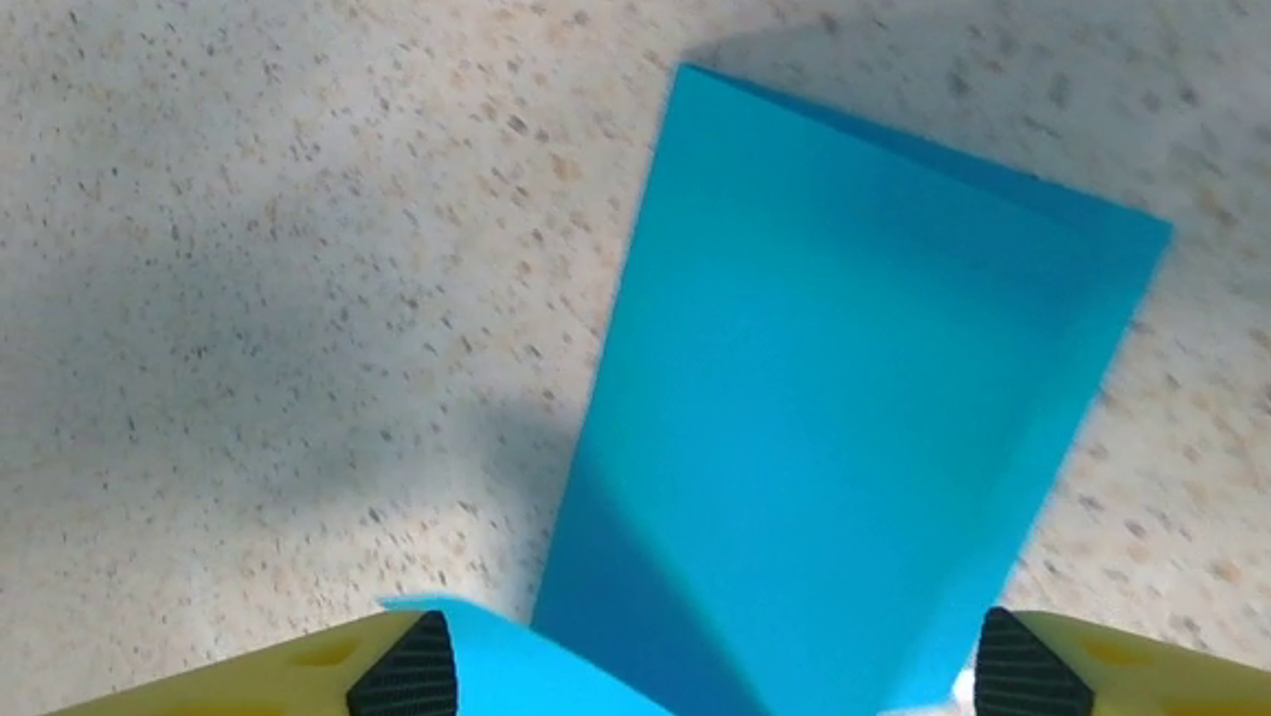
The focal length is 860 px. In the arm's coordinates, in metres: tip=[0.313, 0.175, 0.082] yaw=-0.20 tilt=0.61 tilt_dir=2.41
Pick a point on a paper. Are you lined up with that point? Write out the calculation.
Paper: at (855, 435)
Spot straight below the gripper: (914, 475)
Gap right in the image ≈ -0.011 m
Gap up in the image ≈ 0.006 m
Image right, in the arm's axes = (cos(yaw), sin(yaw)) = (cos(-0.20), sin(-0.20)) = (0.980, -0.199)
Image up, in the arm's axes = (-sin(yaw), cos(yaw)) = (0.199, 0.980)
Move = gap right * image right + gap up * image up = -0.011 * (0.980, -0.199) + 0.006 * (0.199, 0.980) = (-0.010, 0.008) m
New position = tip + move = (0.313, 0.175) + (-0.010, 0.008) = (0.303, 0.183) m
Length of the move = sqrt((-0.010)^2 + 0.008^2) = 0.013 m
Lined up (within 0.02 m)? 0.013 < 0.02, so yes
